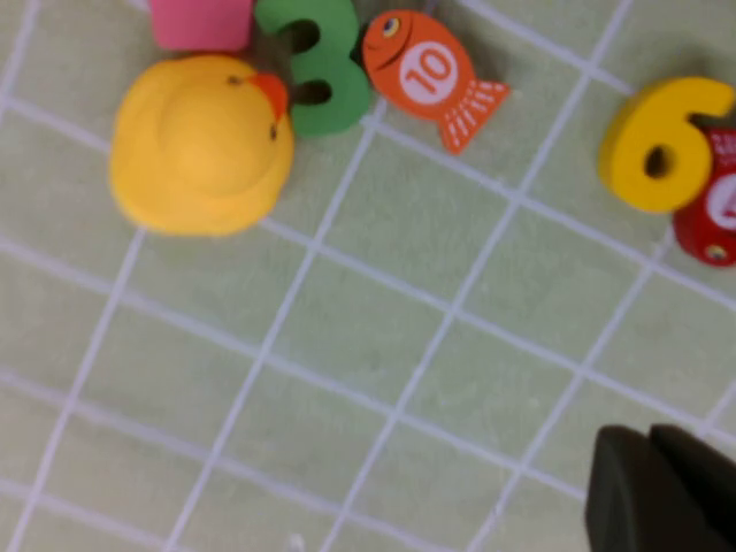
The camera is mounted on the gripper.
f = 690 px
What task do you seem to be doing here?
I seem to be picking up or sorting small toys on a surface marked with a grid.
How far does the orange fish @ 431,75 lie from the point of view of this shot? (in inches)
Somewhere near 7.7 in.
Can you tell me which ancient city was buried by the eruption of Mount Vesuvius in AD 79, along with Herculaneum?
Pompeii was buried by that eruption.
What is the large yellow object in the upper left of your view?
It is a yellow toy duck with an orange beak.
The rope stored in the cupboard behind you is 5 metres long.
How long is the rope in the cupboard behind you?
The rope is 5 metres long.
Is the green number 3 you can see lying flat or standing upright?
Lying flat
